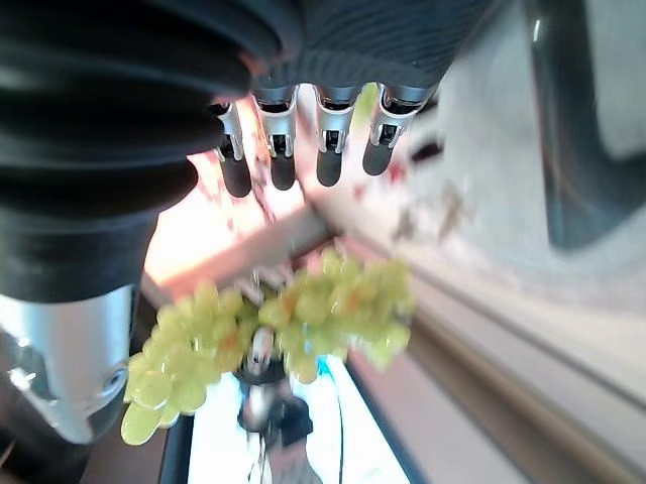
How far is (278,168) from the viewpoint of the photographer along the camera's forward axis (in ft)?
0.633

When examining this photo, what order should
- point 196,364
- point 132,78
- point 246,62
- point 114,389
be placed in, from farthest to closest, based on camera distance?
point 196,364
point 114,389
point 246,62
point 132,78

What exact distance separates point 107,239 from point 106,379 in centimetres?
4.5

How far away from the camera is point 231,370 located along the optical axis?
0.856 feet

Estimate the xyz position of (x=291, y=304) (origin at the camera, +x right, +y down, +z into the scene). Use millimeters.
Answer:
(-15, 40, 280)

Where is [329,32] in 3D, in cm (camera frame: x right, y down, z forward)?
(0.5, -5.1, 7.2)

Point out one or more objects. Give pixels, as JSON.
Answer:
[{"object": "held grapes", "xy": [273, 323]}]

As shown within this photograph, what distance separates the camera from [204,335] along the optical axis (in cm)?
25.6

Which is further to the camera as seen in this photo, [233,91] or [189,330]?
[189,330]

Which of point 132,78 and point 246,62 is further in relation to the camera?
point 246,62

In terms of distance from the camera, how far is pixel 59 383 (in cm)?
7.3

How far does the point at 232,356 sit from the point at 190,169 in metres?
0.222

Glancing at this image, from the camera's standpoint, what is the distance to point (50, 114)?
1.53 inches

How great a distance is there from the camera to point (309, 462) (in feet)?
1.084

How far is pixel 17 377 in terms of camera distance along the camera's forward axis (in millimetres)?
65

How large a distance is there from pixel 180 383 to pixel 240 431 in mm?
143

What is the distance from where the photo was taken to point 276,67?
0.260ft
